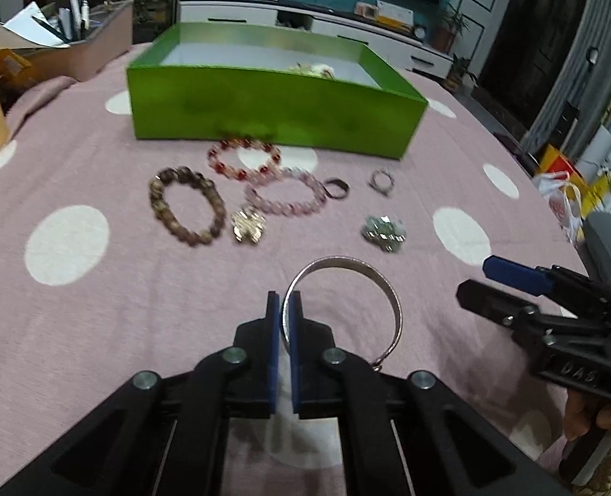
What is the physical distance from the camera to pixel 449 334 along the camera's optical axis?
0.179m

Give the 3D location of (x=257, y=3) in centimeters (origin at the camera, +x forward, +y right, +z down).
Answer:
(123.6, -25.6, -145.1)

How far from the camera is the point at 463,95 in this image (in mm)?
2241

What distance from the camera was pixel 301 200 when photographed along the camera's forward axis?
0.725 feet

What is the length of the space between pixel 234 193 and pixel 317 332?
145mm

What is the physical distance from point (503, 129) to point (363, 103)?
266.1cm

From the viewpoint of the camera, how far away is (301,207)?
0.209 metres

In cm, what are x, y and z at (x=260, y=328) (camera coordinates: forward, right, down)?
(9.5, -1.5, 2.8)

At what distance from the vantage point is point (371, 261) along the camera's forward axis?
0.201 meters

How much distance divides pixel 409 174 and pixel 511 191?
197 millimetres

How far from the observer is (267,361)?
0.080m

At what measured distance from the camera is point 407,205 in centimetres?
24.9

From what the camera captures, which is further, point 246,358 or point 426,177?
point 426,177

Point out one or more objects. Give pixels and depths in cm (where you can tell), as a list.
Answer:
- dark ring (336, 189)
- green box (272, 111): 22.6 cm
- silver bangle (344, 302)
- pink dotted cloth (94, 303): 13.3 cm
- small silver ring (383, 181)
- red bead bracelet (244, 159)

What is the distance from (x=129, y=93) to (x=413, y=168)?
28.9 cm

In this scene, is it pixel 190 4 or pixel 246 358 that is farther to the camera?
pixel 190 4

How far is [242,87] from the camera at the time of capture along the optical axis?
0.662 feet

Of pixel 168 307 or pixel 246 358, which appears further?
pixel 168 307
